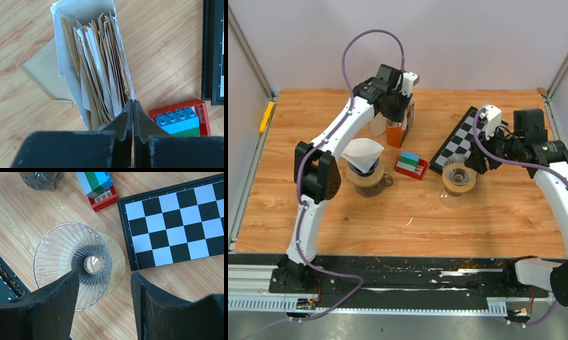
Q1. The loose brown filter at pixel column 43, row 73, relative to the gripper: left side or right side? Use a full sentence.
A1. The side of the gripper that the loose brown filter at pixel column 43, row 73 is on is the left.

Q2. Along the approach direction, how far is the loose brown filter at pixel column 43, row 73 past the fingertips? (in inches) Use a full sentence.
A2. In the pointing direction, the distance still to close between the jaws and the loose brown filter at pixel column 43, row 73 is 4.2 in.

